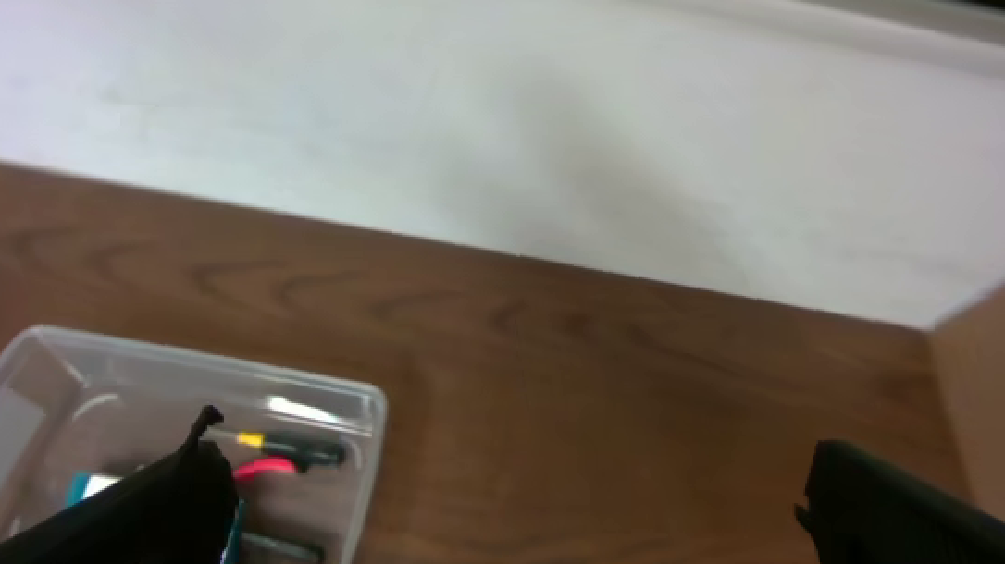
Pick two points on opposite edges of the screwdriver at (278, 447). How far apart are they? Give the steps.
True size ~ 13.7 cm
Endpoints: (206, 433), (342, 460)
Size in pixels = sqrt((342 - 206)**2 + (460 - 433)**2) = 139 px
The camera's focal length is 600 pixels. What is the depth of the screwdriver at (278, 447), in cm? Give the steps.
Depth = focal length * true size / size in pixels = 600 * 13.7 / 139 = 59.1 cm
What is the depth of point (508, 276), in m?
0.73
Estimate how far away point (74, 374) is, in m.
0.56
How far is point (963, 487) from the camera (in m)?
0.66
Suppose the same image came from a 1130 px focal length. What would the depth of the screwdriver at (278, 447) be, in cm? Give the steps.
Depth = focal length * true size / size in pixels = 1130 * 13.7 / 139 = 111.4 cm
